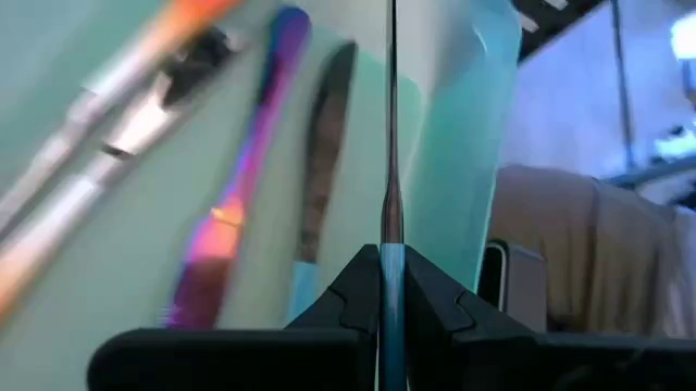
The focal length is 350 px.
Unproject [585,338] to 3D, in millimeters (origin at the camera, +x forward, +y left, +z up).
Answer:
(36, -24, -14)

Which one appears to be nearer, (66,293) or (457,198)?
(66,293)

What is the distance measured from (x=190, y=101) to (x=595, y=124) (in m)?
1.814

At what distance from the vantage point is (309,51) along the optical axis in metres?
0.193

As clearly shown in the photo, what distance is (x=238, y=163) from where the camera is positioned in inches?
6.49

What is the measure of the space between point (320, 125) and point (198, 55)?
67 mm

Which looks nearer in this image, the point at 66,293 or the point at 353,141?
the point at 66,293

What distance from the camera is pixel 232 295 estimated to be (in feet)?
0.491

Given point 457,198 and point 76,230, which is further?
point 457,198

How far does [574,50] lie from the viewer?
5.339ft

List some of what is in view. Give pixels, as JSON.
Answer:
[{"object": "dark shaft", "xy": [393, 163]}]

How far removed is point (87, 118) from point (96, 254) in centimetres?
5.7

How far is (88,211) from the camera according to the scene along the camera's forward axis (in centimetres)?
13.7

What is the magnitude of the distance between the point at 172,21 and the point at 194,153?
0.225ft

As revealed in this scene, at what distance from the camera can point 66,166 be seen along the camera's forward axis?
0.138 meters

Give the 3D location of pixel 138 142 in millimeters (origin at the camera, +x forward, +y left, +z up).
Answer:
(150, 91, 24)

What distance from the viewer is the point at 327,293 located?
0.236 ft

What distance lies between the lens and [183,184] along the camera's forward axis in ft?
0.503
